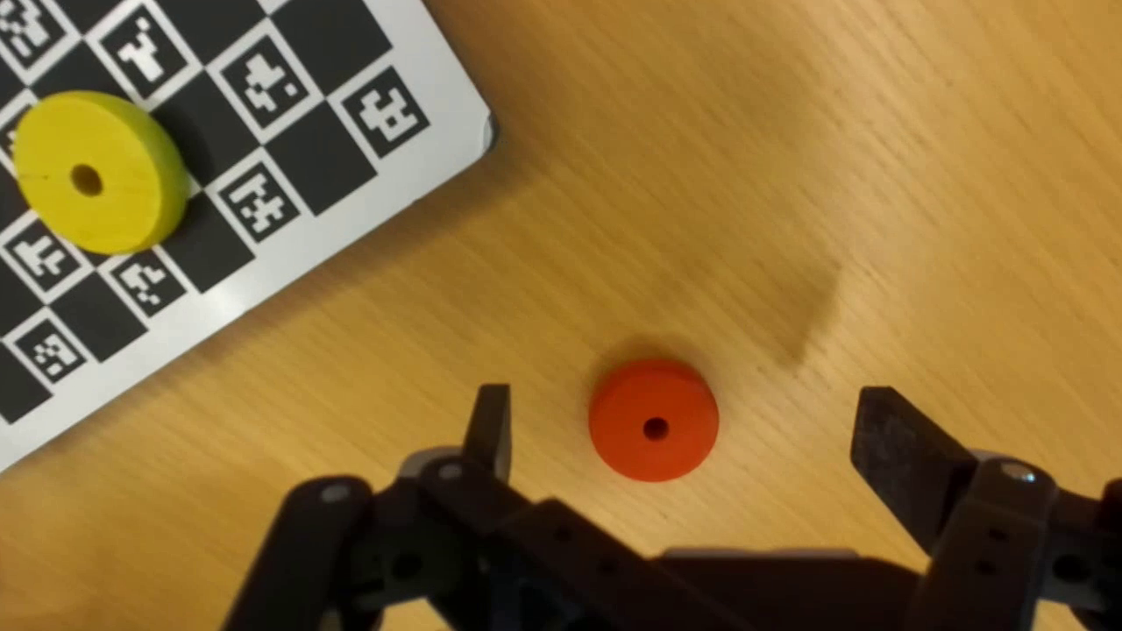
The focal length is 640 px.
1. The orange circle width?
About 0.036 meters.
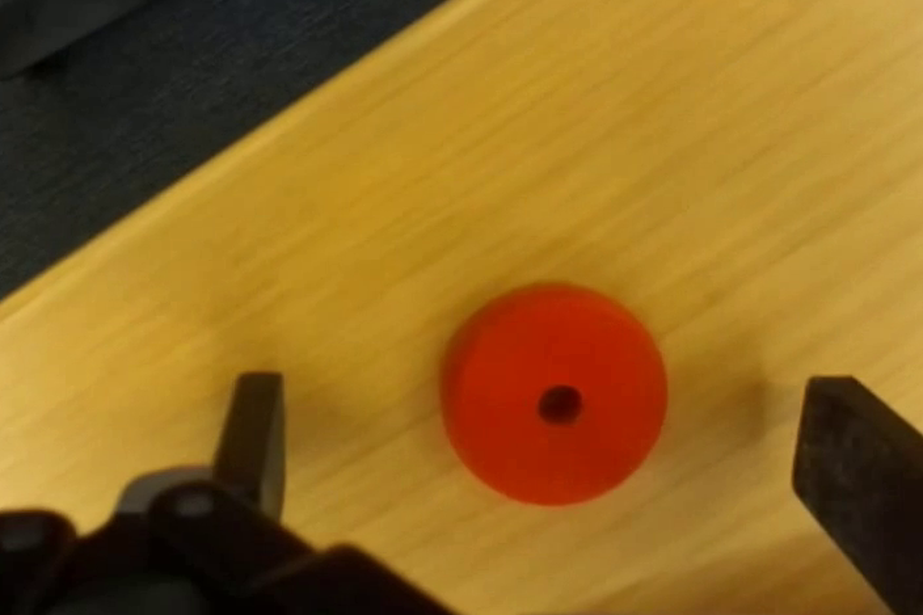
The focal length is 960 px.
2. The orange disc at (553,379) width?
About 0.036 meters.
